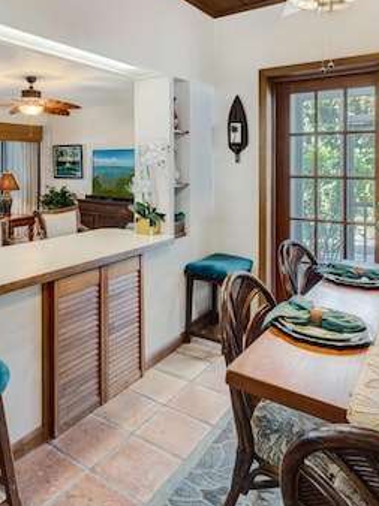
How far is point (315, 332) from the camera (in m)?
1.45
